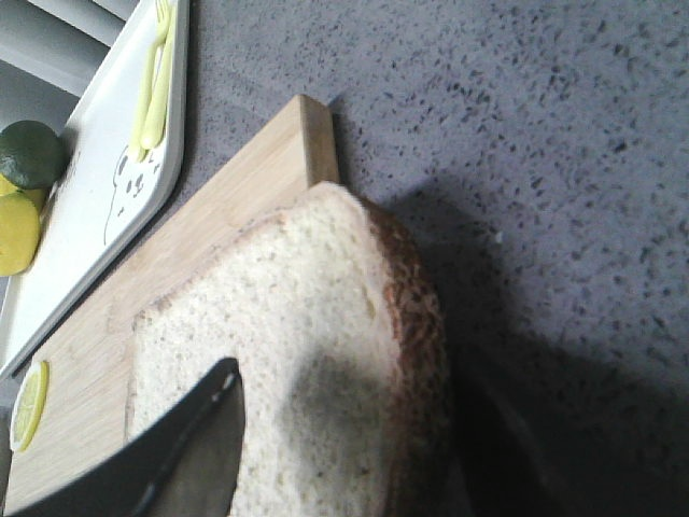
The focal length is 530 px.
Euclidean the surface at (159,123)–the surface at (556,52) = 28.7 centimetres
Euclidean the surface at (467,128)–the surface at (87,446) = 23.7 centimetres
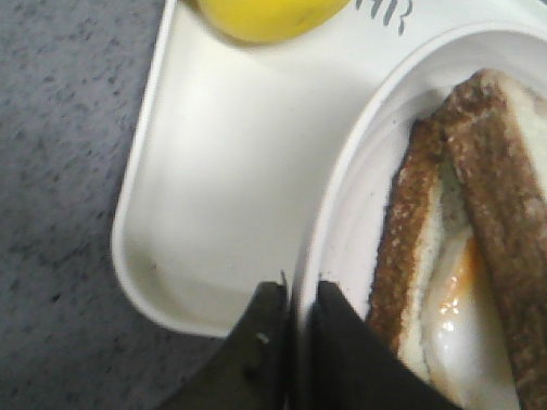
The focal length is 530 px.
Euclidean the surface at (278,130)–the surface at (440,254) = 11.2 centimetres
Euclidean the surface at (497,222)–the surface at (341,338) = 8.7 centimetres
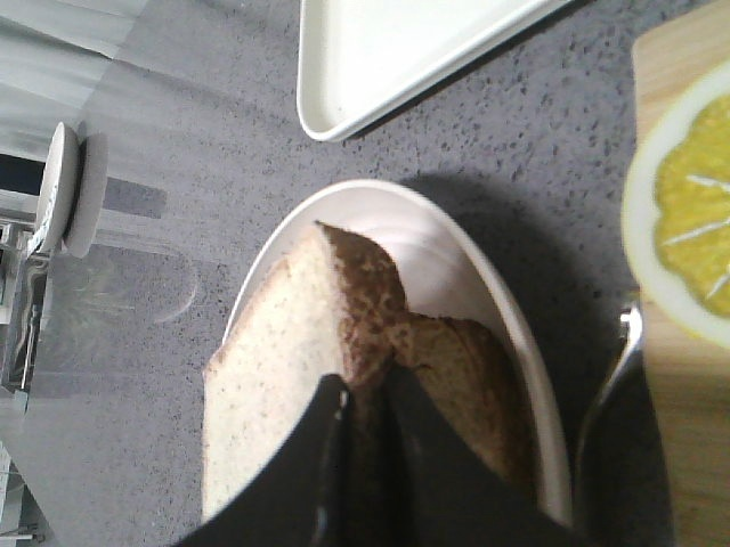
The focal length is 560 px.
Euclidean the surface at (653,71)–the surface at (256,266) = 17.6 centimetres
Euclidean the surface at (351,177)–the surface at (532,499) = 15.7 centimetres
